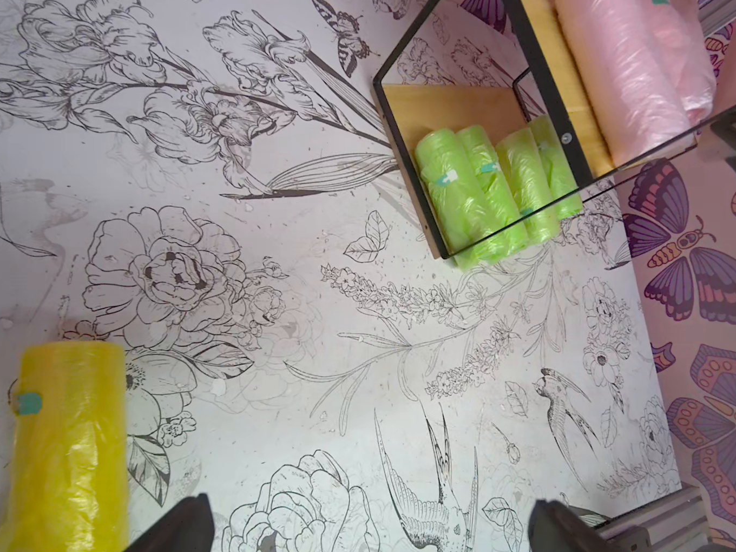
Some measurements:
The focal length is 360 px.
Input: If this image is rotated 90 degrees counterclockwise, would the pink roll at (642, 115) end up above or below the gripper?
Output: above
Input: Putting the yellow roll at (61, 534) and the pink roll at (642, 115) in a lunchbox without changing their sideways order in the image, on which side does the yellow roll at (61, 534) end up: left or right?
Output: left
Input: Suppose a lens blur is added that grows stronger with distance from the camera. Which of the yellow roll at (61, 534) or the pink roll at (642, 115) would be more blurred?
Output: the pink roll
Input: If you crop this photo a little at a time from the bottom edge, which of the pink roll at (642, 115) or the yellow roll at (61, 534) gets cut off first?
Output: the yellow roll
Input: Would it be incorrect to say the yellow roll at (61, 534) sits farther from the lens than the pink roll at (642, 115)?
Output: yes
